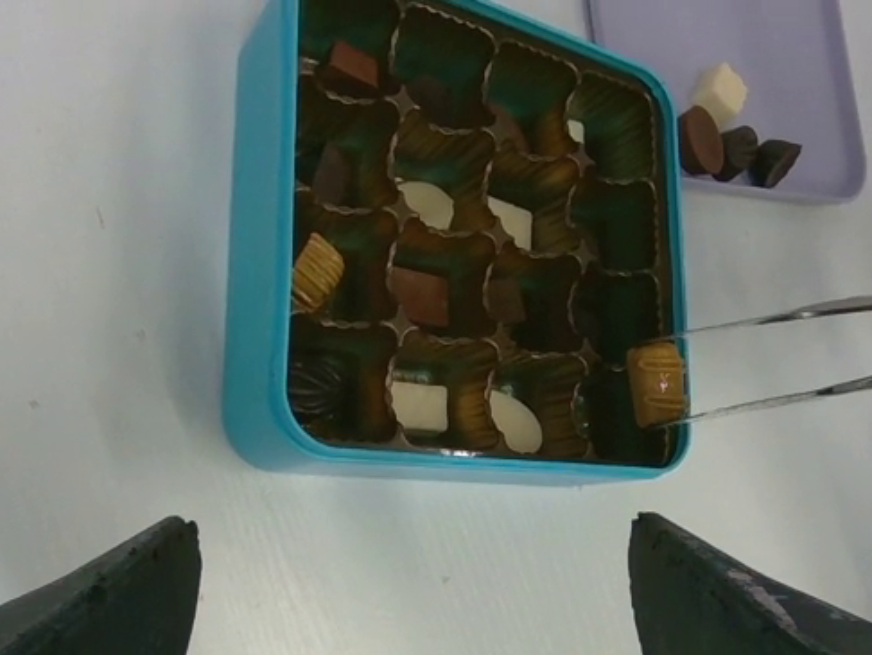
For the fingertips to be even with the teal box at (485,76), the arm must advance 0.230 m.
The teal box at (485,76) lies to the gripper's right.
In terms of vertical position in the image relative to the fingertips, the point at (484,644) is further down.
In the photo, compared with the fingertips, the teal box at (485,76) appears higher.
